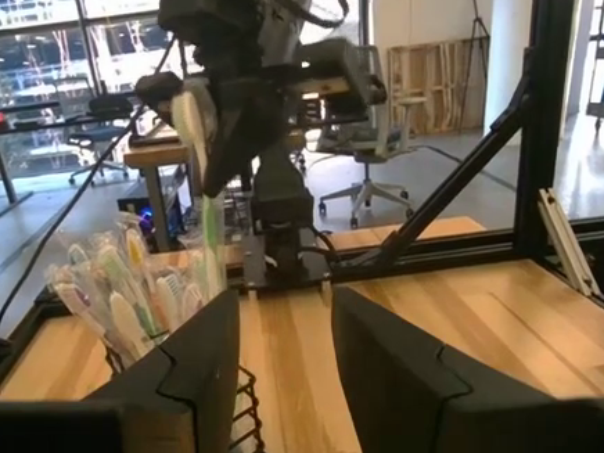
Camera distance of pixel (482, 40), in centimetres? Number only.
446.9

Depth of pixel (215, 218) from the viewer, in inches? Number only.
11.9

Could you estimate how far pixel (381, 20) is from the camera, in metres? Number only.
4.285

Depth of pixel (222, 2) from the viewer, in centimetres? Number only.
26.8

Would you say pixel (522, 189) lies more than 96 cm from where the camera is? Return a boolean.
false

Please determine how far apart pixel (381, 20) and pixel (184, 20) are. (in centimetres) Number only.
446.8

